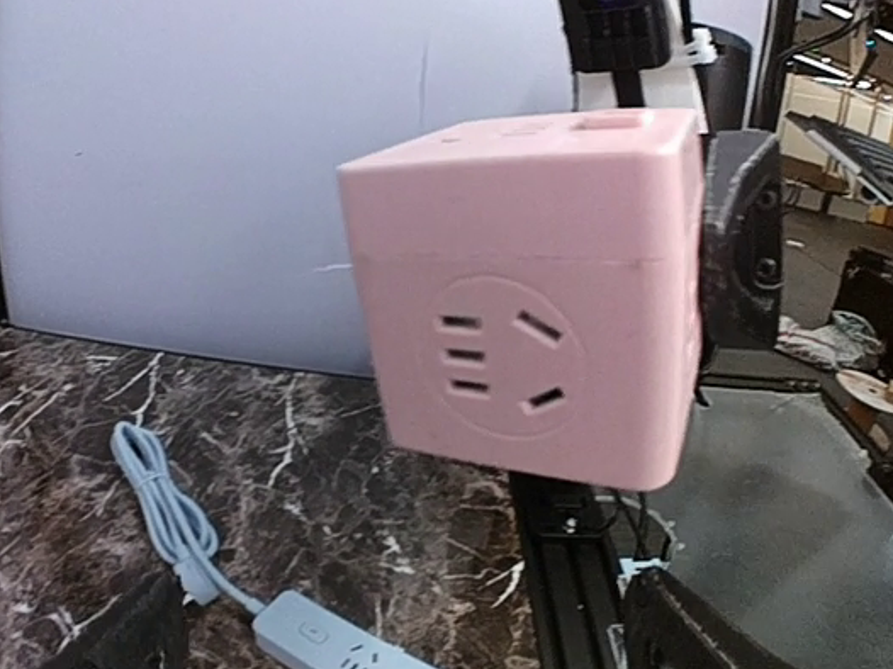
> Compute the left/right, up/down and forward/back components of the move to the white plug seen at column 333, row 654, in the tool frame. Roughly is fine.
left: 0.05m; down: 0.25m; forward: 0.14m
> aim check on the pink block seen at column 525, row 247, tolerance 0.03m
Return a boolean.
false
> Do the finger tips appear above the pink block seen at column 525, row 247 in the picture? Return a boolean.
false
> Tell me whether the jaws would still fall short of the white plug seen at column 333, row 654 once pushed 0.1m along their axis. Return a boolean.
true
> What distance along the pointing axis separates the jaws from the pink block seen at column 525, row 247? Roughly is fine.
0.02m
